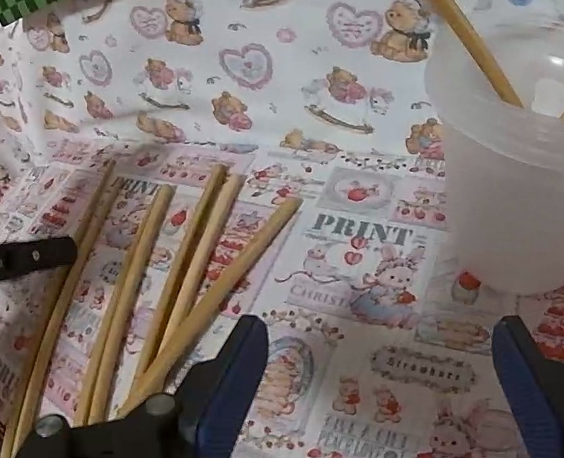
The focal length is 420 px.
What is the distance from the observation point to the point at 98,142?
1.151ft

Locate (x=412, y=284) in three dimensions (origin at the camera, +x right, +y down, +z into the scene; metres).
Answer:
(0.060, 0.027, 0.185)

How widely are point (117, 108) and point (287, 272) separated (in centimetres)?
20.5

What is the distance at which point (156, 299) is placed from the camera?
220mm

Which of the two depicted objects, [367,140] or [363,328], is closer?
[363,328]

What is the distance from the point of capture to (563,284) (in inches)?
6.15

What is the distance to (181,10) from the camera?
0.214m

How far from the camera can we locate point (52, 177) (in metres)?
0.342

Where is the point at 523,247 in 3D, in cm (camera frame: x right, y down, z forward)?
(9.1, 0.8, 13.7)

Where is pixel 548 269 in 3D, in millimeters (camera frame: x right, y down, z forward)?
(108, 18, 144)

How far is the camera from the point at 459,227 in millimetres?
162

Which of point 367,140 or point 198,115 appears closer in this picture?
point 367,140

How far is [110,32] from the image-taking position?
0.798 ft

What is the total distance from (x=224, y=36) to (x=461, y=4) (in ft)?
0.435

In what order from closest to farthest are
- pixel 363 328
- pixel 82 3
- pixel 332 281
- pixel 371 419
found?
pixel 371 419, pixel 363 328, pixel 332 281, pixel 82 3

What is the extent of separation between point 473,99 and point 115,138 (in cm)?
31.0

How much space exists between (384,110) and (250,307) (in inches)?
5.08

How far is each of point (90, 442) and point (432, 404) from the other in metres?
0.127

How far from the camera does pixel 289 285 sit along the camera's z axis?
0.667 ft

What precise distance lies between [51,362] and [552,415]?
0.805 ft

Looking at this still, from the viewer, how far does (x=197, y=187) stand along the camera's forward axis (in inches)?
10.70

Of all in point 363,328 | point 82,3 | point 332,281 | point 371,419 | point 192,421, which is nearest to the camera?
point 192,421

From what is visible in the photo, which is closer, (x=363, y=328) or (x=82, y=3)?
(x=363, y=328)
